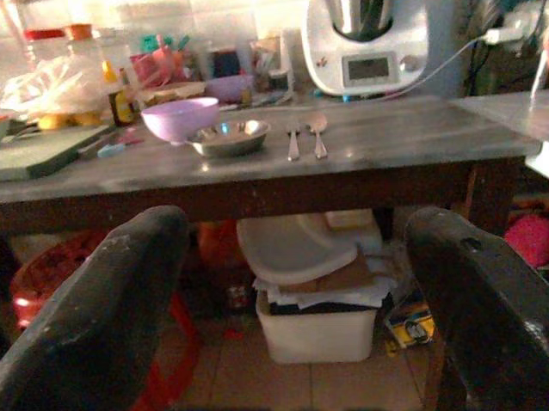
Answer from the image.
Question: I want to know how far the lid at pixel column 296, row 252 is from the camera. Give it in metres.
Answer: 0.966 metres

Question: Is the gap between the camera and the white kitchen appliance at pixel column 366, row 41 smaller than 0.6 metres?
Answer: no

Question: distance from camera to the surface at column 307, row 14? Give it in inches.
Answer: 33.0 inches

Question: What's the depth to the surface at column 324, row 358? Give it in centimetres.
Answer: 99.8 centimetres

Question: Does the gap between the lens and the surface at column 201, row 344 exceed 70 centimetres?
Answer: yes

